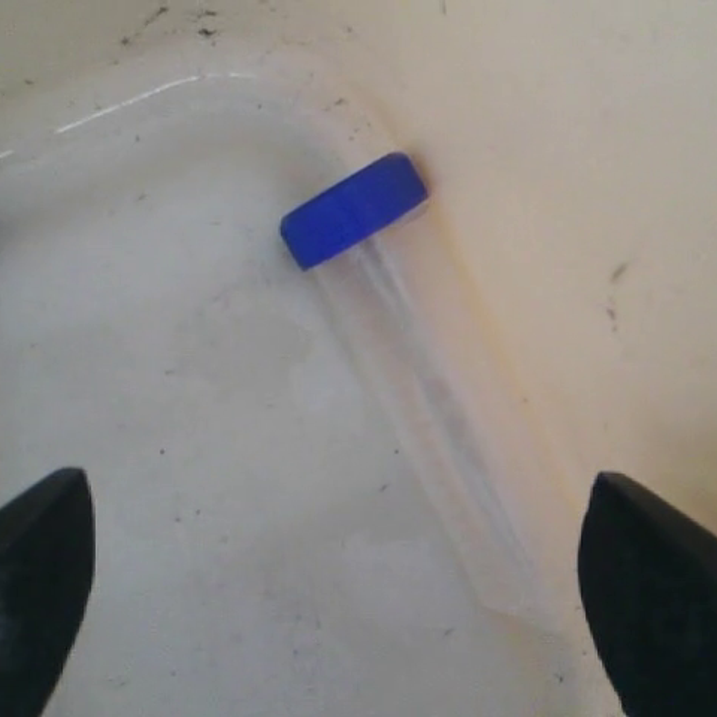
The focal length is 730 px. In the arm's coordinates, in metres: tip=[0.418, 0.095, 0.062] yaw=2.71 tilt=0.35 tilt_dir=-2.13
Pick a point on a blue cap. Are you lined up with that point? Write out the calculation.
Blue cap: pixel (366, 202)
Where the gripper would land: (330, 452)
Gap right in the image ≈ 0.005 m
Gap up in the image ≈ 0.058 m
Image right, in the arm's axes = (cos(yaw), sin(yaw)) = (cos(2.71), sin(2.71)) = (-0.908, 0.418)
Image up, in the arm's axes = (-sin(yaw), cos(yaw)) = (-0.418, -0.908)
Move = gap right · image right + gap up · image up = 0.005 · (-0.908, 0.418) + 0.058 · (-0.418, -0.908) = (-0.029, -0.051) m
New position = tip + move = (0.418, 0.095) + (-0.029, -0.051) = (0.389, 0.044) m
Distance to move = √((-0.029)² + (-0.051)²) = 0.059 m
Lined up (within 0.02 m)? 0.059 ≥ 0.02, so no
